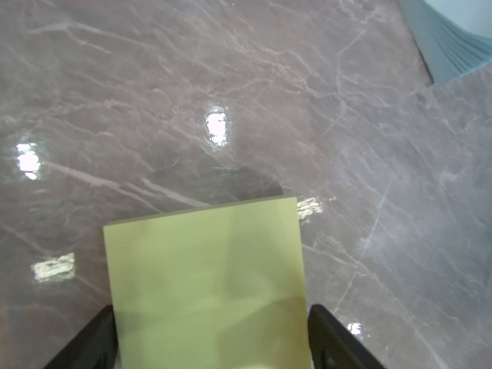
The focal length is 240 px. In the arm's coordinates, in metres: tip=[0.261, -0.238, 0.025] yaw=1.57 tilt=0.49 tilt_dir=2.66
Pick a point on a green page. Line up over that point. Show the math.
Green page: pixel (207, 272)
Spot straight below the gripper: (215, 318)
Error right in the image: about -0.003 m
Error up in the image: about 0.018 m
Image right, in the arm's axes = (cos(yaw), sin(yaw)) = (cos(1.57), sin(1.57)) = (0.001, 1.000)
Image up, in the arm's axes = (-sin(yaw), cos(yaw)) = (-1.000, 0.001)
Move = error right * image right + error up * image up = -0.003 * (0.001, 1.000) + 0.018 * (-1.000, 0.001) = (-0.018, -0.003) m
Goal = tip + move = (0.261, -0.238) + (-0.018, -0.003) = (0.243, -0.241) m
Distance to move = sqrt((-0.018)^2 + (-0.003)^2) = 0.018 m
Lined up already (within 0.02 m)? 0.018 < 0.02, so yes
